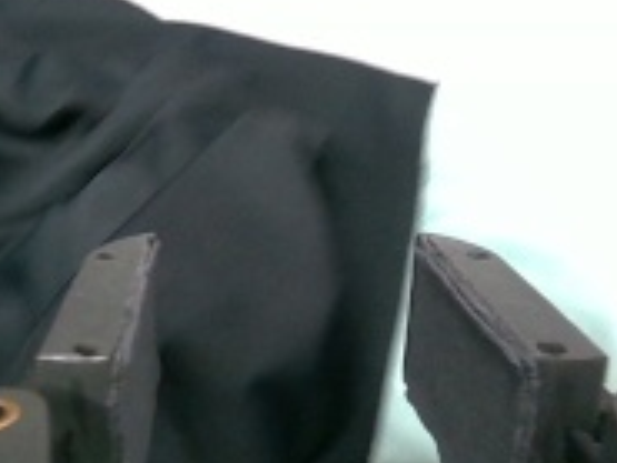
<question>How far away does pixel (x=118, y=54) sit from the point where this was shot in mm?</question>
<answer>The range from the camera to pixel (x=118, y=54) is 236mm.</answer>
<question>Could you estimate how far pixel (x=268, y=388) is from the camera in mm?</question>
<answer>The camera is separated from pixel (x=268, y=388) by 150mm.</answer>
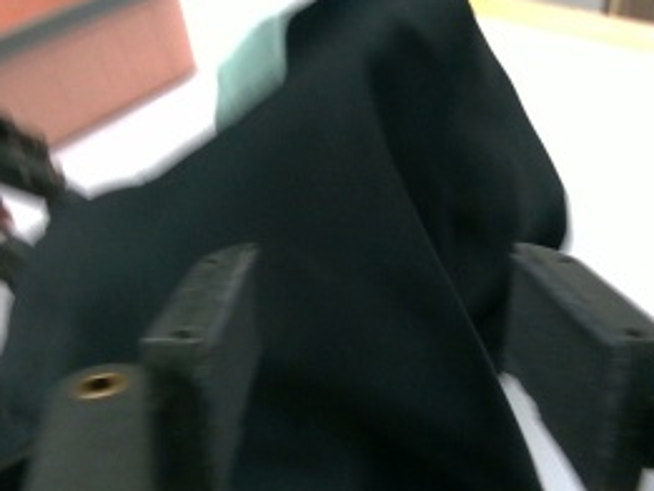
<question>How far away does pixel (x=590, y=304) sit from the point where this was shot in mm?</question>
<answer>The range from the camera to pixel (x=590, y=304) is 78mm.</answer>
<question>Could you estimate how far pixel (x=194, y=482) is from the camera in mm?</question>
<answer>The camera is separated from pixel (x=194, y=482) by 72mm.</answer>
